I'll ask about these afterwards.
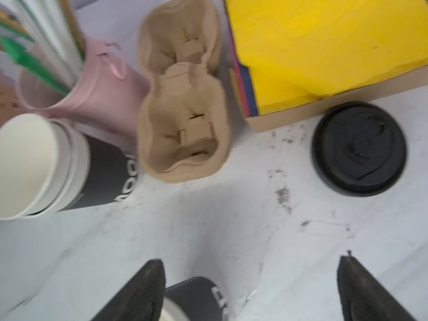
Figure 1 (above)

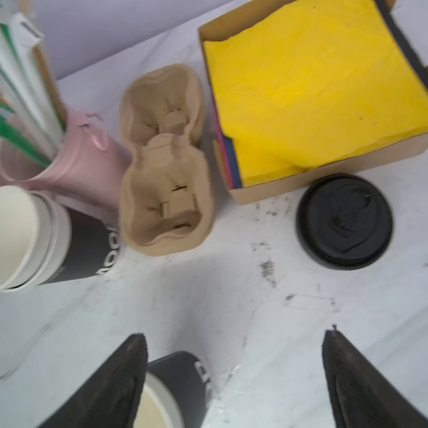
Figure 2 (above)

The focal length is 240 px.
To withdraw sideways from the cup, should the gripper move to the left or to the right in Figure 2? right
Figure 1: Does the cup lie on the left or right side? left
